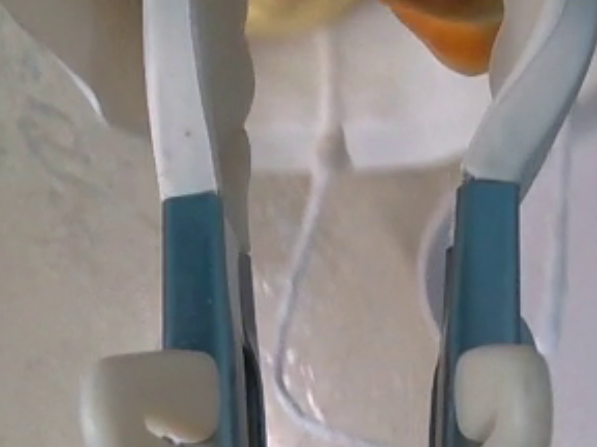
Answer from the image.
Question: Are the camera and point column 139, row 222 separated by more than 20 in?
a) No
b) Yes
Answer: a)

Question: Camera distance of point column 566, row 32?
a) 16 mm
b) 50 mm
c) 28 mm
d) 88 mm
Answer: d)

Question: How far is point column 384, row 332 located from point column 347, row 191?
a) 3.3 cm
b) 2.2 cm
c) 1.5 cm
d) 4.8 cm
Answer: d)

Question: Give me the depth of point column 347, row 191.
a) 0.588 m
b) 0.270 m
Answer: b)

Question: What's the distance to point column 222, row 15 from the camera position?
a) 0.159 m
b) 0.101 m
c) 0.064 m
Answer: b)

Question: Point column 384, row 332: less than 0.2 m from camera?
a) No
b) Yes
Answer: a)

